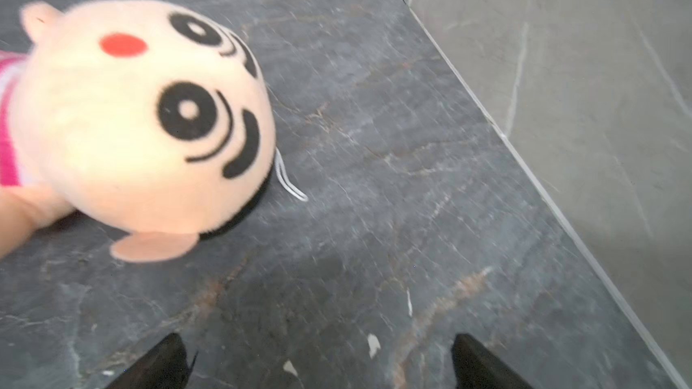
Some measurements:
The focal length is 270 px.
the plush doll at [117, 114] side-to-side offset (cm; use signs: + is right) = -7
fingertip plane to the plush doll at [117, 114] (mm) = 34
